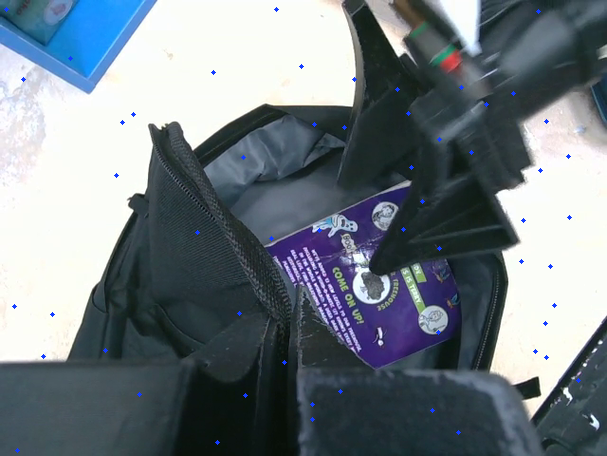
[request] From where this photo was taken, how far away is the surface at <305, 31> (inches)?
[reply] 13.7 inches
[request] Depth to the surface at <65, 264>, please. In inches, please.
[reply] 14.5 inches
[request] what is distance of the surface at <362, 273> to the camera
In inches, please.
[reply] 11.5 inches
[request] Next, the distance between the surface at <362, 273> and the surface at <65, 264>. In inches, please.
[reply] 11.7 inches
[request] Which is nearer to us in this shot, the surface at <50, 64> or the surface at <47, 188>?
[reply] the surface at <50, 64>
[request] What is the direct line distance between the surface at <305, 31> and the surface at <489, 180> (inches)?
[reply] 10.8 inches
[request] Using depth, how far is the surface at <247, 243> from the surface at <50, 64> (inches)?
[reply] 12.4 inches
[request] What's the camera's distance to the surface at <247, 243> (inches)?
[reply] 5.2 inches
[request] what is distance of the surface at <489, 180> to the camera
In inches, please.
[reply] 5.8 inches
